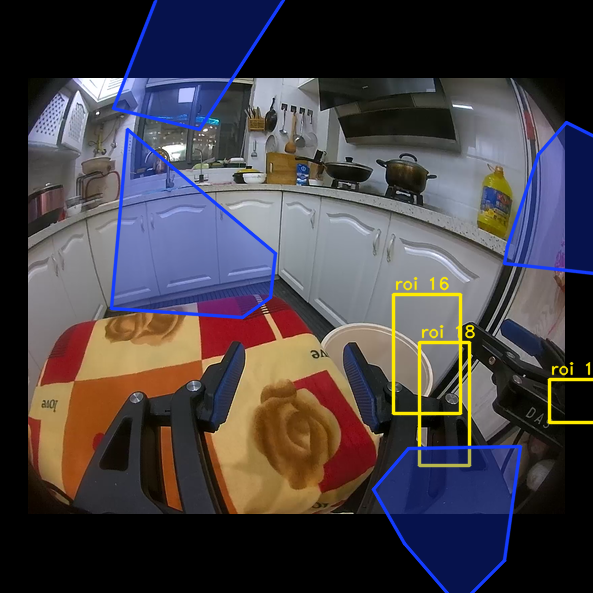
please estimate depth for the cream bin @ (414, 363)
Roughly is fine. 42 centimetres.
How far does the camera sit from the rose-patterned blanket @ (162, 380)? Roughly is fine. 23 centimetres.
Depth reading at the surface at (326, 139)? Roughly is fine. 135 centimetres.
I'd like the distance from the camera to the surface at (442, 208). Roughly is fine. 86 centimetres.
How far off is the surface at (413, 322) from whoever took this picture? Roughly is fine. 66 centimetres.
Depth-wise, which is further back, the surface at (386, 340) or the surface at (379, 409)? The surface at (386, 340).
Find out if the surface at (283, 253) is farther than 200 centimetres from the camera Nope.
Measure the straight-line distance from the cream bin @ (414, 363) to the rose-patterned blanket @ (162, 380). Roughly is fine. 52 centimetres.
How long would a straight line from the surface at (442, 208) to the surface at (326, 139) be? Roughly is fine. 111 centimetres.
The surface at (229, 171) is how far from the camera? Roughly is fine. 147 centimetres.
